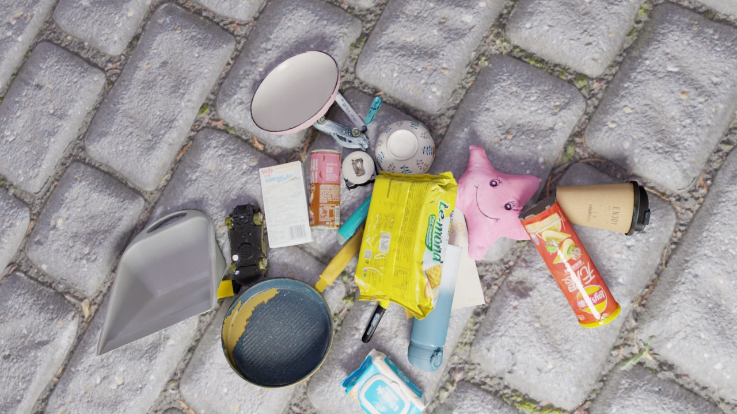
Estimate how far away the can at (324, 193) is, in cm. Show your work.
Opposite edges: (324, 149), (324, 228)
True size across the line of sight ≈ 14.8 cm
Size in the image = 228 - 149 = 79 px
Focal length ≈ 530 px
Depth = focal length * true size / size in the image = 530 * 14.8 / 79 = 99.3 cm
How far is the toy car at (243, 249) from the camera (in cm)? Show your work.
Opposite edges: (241, 204), (251, 285)
True size across the line of sight ≈ 15.4 cm
Size in the image = sqrt((251 - 241)^2 + (285 - 204)^2) = 82 px
Depth = focal length * true size / size in the image = 530 * 15.4 / 82 = 99.5 cm
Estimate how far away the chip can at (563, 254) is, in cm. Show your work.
Opposite edges: (534, 205), (605, 324)
True size across the line of sight ≈ 23.0 cm
Size in the image = sqrt((605 - 534)^2 + (324 - 205)^2) = 139 px
Depth = focal length * true size / size in the image = 530 * 23.0 / 139 = 87.7 cm
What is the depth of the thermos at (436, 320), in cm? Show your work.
Opposite edges: (448, 245), (425, 371)
True size across the line of sight ≈ 22.3 cm
Size in the image = sqrt((448 - 425)^2 + (371 - 245)^2) = 128 px
Depth = focal length * true size / size in the image = 530 * 22.3 / 128 = 92.3 cm
